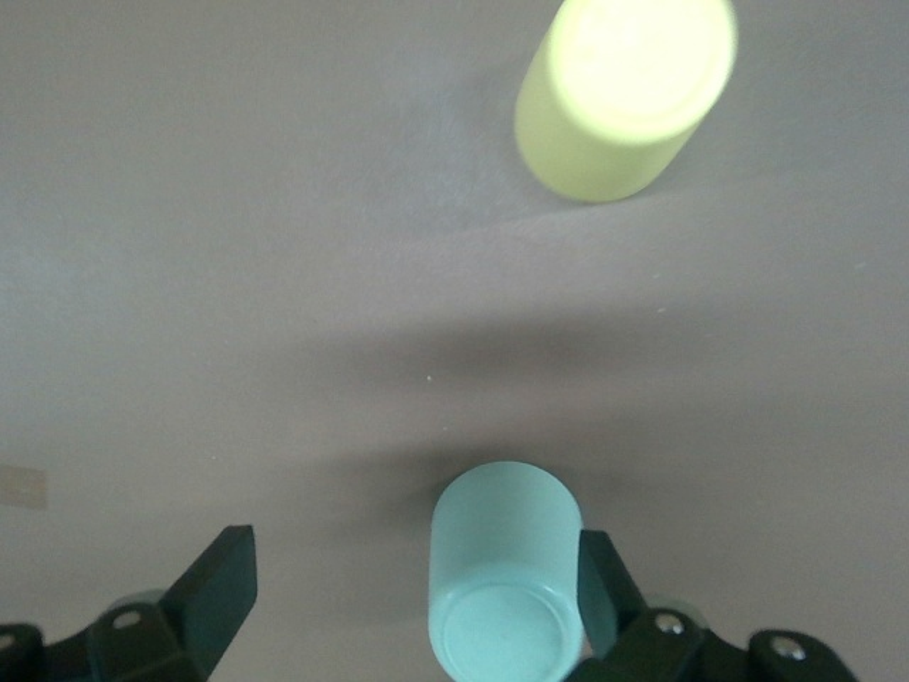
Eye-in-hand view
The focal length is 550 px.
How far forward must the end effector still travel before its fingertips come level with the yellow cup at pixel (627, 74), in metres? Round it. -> 0.02 m in the pointing direction.
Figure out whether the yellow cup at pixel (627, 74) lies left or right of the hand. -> Right, as far as I can tell.
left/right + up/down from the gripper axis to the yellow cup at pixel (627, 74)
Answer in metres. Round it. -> Move the gripper 0.06 m to the right and 0.14 m up.
